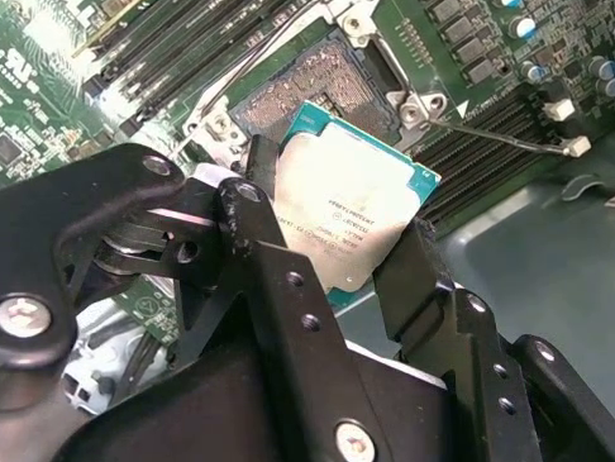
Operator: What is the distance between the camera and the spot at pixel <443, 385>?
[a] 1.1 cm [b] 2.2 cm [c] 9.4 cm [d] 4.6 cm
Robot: c
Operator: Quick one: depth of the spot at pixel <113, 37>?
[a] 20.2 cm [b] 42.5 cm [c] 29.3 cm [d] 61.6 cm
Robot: a
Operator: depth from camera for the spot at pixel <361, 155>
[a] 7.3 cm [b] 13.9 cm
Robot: b
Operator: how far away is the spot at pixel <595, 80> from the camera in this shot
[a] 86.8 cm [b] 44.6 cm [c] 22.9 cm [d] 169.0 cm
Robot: c
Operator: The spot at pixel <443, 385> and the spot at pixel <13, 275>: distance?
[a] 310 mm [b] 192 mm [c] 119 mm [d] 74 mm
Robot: d
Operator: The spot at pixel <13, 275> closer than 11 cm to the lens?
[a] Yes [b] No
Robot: a
